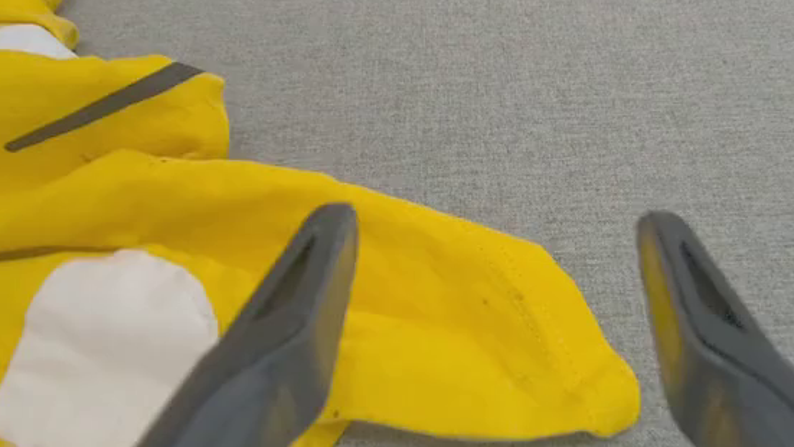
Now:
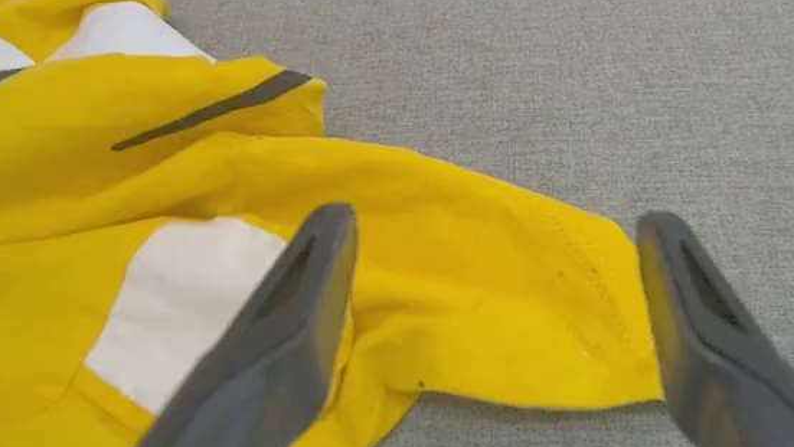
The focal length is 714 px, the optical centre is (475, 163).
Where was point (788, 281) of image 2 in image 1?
hidden
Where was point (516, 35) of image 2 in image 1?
[432, 53]
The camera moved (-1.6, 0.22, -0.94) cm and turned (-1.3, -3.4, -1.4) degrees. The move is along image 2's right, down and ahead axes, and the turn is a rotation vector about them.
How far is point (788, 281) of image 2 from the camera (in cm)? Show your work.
In image 1: hidden, so can't triangulate
Estimated depth ≈ 20.9 cm
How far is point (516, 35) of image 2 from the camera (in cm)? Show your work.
In image 1: (432, 53)
Lens distortion: small
Without the rotation = (432, 53) rotated by (1.3, 3.4, 1.4) degrees = (477, 36)
Disparity in x = 477 - 516 = -39 px
Pixels from centre = 477 - 475 = 2 px
Depth = (focal length * move right - pixels from centre * move ahead) / disparity = (714 * (-1.6) - 2 * (-0.94)) / (-39) = (-1142.4 - (-1.88)) / (-39) = -1140.52 / (-39) = 29.2 cm
